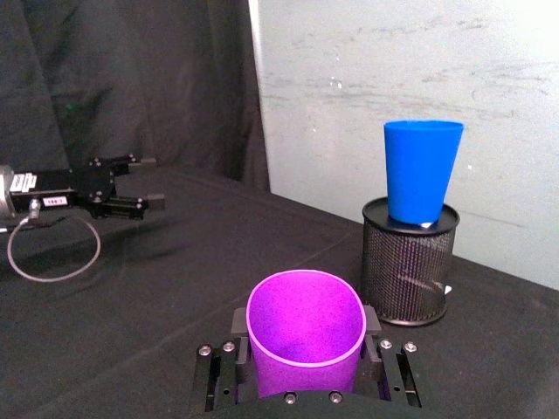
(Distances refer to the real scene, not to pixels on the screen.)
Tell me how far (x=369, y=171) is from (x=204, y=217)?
436 millimetres

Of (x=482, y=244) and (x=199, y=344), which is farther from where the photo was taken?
(x=482, y=244)

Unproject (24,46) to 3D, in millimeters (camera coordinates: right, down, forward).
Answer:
(-503, -324, 673)

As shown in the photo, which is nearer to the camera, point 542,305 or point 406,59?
point 542,305

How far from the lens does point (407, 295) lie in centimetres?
30.7

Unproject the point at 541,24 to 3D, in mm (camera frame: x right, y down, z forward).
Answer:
(390, -275, 507)

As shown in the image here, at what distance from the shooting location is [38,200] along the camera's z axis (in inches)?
14.05

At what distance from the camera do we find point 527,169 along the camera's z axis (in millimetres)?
573

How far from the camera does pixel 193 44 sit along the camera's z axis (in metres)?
0.87

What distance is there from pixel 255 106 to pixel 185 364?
866 mm

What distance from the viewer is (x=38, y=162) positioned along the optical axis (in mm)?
741

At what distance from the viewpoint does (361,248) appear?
1.509 feet

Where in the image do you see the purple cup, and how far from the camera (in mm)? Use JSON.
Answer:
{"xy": [306, 340], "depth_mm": 175}

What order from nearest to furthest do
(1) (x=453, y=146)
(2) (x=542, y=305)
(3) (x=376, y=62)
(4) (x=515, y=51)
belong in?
(1) (x=453, y=146), (2) (x=542, y=305), (4) (x=515, y=51), (3) (x=376, y=62)

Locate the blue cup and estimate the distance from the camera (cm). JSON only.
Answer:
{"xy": [422, 172], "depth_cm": 27.2}

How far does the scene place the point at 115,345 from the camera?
311 millimetres

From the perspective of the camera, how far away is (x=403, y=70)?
0.69m

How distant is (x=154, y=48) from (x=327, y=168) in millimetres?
521

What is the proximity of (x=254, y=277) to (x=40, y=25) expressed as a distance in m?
0.69
